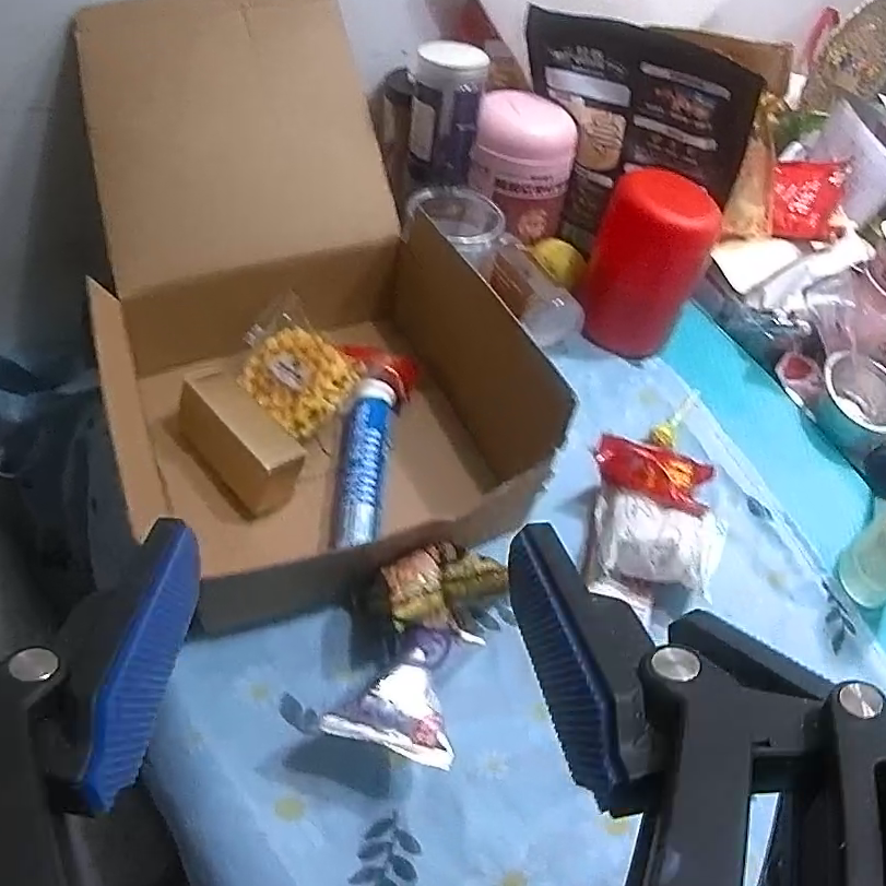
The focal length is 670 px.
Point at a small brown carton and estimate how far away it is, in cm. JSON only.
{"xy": [255, 459], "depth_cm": 42.5}
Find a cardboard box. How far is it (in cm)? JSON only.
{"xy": [225, 104], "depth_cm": 49.9}
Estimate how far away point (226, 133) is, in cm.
49.8
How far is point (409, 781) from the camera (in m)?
0.33
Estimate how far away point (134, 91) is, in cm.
47.8
